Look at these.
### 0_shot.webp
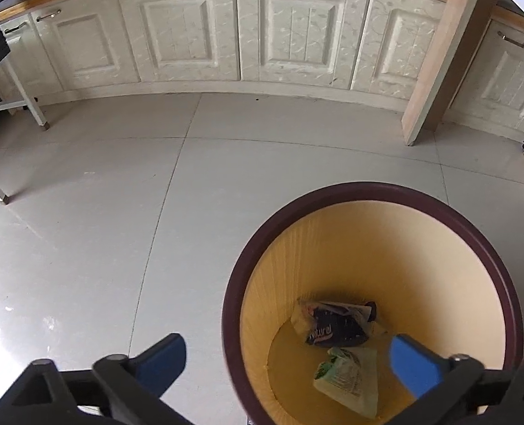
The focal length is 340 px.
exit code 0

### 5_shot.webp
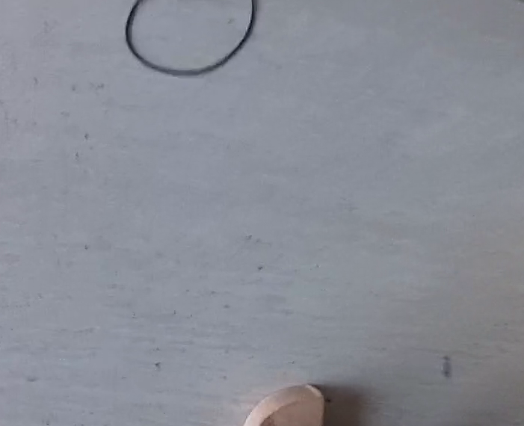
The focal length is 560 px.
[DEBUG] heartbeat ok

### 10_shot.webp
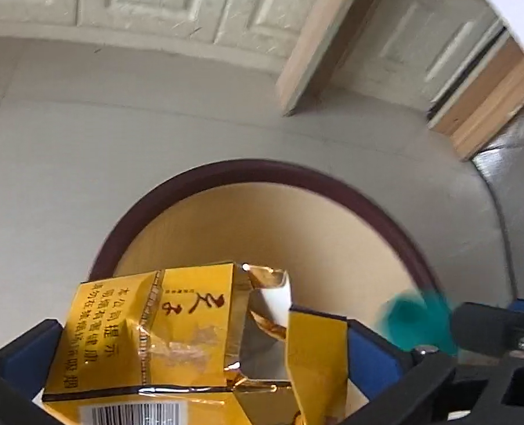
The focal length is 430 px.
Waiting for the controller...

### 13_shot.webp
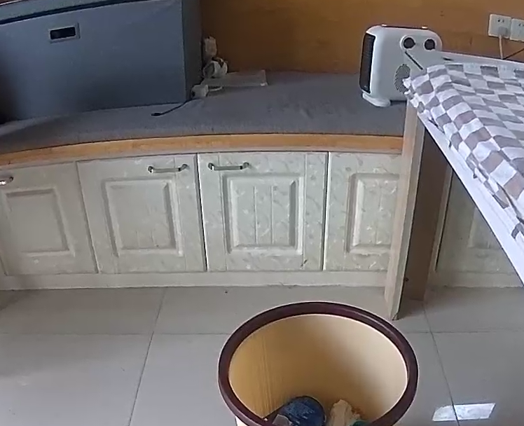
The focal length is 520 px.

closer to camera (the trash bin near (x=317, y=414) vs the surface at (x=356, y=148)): trash bin near (x=317, y=414)
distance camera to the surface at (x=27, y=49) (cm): 142.7
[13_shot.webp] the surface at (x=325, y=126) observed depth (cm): 132.4
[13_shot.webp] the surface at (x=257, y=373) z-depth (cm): 71.1
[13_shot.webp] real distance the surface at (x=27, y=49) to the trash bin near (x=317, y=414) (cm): 133.3
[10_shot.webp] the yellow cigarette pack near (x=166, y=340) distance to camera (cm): 12.1
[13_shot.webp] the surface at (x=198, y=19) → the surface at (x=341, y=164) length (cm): 71.7
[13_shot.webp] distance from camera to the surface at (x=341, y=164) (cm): 137.5
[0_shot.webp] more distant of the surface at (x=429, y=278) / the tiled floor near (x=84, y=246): tiled floor near (x=84, y=246)
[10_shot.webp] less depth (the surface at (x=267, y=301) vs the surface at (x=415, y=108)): surface at (x=267, y=301)
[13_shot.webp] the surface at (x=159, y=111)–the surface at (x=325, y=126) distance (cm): 47.6
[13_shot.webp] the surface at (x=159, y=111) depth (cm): 146.9
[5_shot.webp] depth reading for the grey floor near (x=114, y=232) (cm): 16.3
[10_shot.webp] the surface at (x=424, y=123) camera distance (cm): 128.0
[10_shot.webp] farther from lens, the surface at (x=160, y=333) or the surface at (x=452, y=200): surface at (x=452, y=200)
